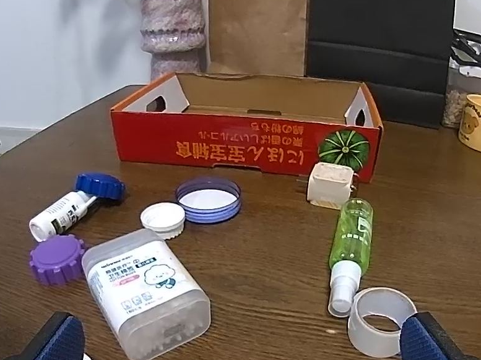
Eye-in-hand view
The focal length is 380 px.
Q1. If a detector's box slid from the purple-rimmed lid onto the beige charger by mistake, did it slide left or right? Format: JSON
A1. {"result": "right"}

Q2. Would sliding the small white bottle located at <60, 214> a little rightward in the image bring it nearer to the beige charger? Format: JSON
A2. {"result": "yes"}

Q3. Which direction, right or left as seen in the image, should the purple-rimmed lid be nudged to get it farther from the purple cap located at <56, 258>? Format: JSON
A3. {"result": "right"}

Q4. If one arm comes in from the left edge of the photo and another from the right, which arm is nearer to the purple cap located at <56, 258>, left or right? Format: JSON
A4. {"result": "left"}

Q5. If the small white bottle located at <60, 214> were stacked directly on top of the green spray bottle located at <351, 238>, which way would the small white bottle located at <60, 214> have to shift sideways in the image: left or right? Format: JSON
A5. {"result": "right"}

